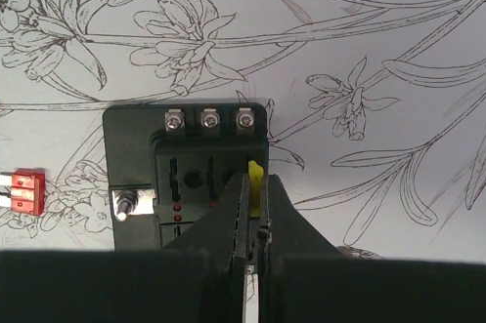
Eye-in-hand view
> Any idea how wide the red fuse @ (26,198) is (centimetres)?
2.0 centimetres.
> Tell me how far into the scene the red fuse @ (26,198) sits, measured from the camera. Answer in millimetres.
166 millimetres.
